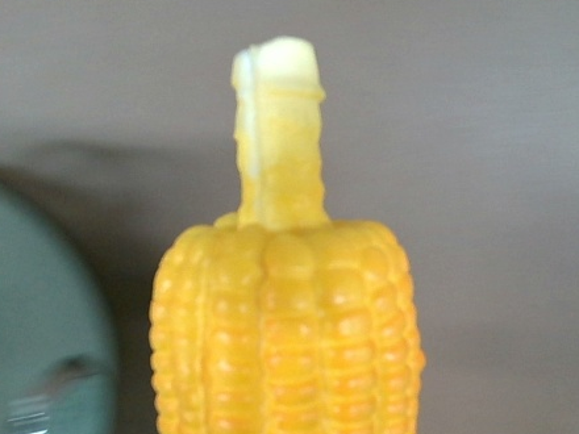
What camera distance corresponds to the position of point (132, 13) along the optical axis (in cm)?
31.6

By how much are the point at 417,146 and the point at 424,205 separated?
0.120 ft

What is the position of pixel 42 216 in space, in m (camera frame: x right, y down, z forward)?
(-0.156, 0.000, 0.341)

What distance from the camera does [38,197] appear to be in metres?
0.34

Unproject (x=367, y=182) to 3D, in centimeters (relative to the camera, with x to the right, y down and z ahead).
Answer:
(4.9, -2.1, 31.5)

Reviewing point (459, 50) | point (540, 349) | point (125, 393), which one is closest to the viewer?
point (459, 50)

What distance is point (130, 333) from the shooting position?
0.35m

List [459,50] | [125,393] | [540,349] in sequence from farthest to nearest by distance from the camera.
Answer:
[125,393], [540,349], [459,50]

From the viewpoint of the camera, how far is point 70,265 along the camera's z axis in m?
0.31

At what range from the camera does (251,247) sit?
0.09 m

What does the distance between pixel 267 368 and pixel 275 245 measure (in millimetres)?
21

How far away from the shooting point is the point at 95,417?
11.33 inches

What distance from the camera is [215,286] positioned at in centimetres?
8.5

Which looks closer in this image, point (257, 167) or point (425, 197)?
point (257, 167)

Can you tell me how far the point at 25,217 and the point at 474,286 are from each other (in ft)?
0.89

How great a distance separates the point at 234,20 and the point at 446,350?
0.802 ft

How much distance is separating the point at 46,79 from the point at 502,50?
272 mm

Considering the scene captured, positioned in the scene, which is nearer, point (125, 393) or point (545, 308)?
point (545, 308)

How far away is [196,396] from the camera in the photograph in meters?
0.09

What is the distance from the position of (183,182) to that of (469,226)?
0.594ft

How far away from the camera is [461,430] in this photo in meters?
0.33

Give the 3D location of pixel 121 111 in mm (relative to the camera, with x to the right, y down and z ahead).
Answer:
(-101, -63, 325)
